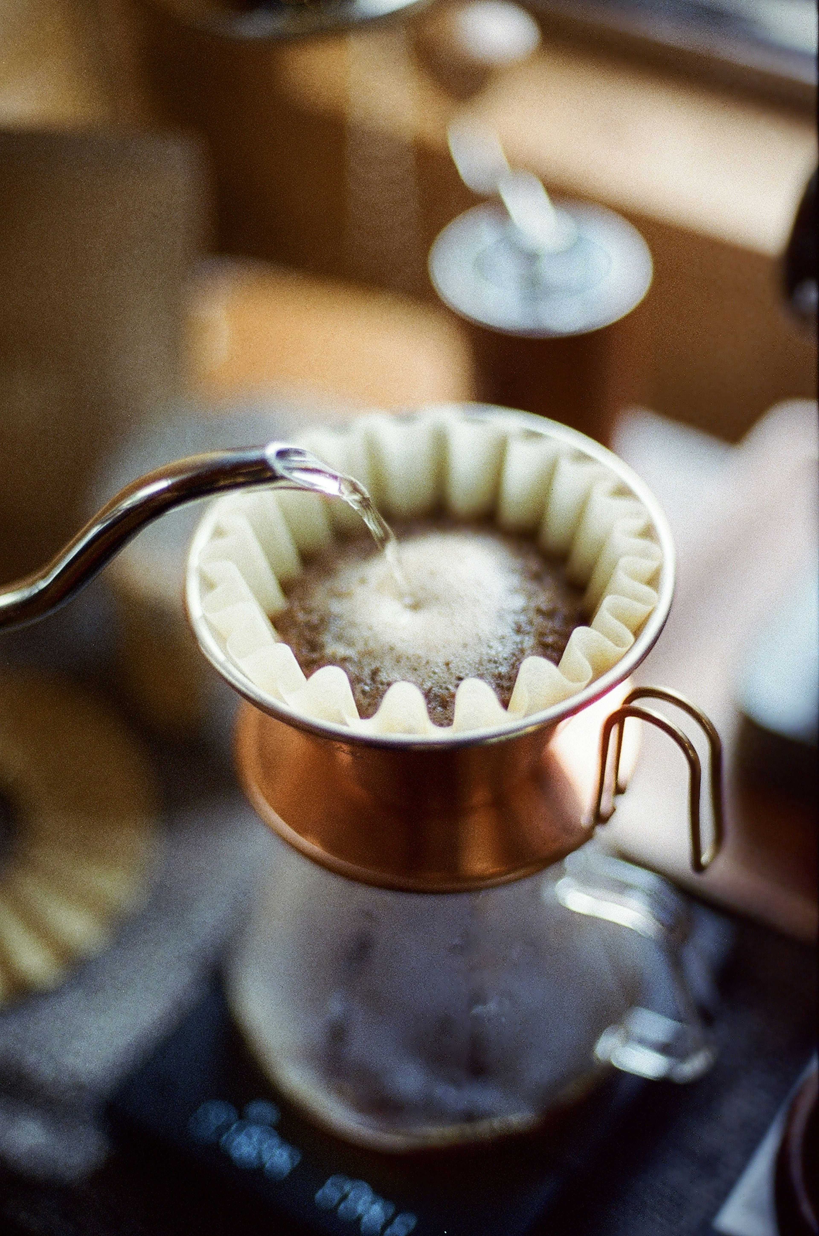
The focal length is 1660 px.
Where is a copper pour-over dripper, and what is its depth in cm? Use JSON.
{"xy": [450, 771], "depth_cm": 37.8}
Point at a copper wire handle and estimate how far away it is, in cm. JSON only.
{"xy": [689, 757], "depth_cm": 38.1}
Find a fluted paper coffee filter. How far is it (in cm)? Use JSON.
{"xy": [420, 490], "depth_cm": 44.4}
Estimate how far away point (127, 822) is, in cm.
61.1
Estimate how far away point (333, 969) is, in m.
0.451
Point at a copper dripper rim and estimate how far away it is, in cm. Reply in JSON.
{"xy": [504, 729], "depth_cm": 35.4}
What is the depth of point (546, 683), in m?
0.371
